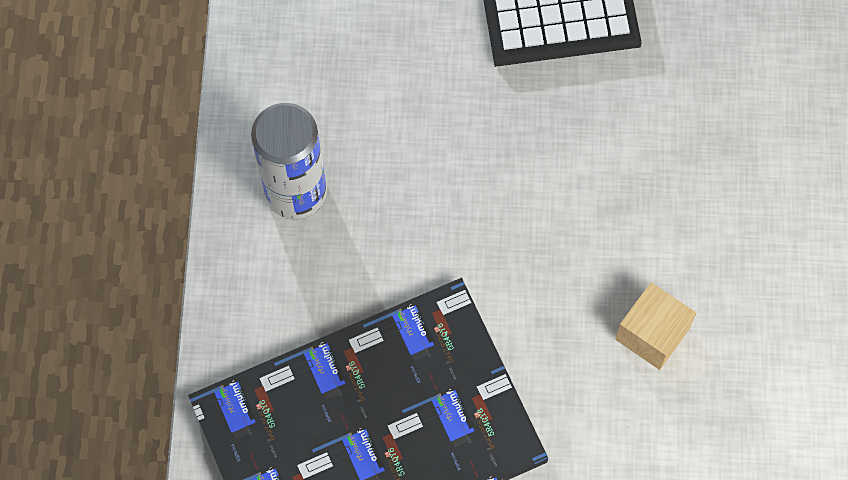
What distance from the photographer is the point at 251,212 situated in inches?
63.92

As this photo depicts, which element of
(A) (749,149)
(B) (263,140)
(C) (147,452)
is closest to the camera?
(B) (263,140)

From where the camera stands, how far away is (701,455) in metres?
1.550

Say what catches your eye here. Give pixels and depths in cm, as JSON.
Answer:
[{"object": "block", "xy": [655, 325], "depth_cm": 154.0}]

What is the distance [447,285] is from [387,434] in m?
0.136

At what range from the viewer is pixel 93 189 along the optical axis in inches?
101.19

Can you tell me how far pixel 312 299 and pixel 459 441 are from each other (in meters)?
0.177

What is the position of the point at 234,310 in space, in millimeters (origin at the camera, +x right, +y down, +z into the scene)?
(-159, 59, 1594)

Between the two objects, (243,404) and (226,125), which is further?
(226,125)

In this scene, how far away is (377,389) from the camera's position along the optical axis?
155.2cm

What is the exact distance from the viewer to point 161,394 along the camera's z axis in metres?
2.473

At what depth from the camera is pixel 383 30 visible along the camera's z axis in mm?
1680

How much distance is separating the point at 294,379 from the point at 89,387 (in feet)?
3.222

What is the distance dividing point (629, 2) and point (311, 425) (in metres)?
0.470

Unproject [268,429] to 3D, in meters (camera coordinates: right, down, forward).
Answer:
(-0.126, 0.154, 1.542)

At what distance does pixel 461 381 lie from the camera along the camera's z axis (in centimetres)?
155.4

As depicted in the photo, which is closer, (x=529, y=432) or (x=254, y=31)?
(x=529, y=432)

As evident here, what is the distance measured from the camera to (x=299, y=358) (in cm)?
156.2
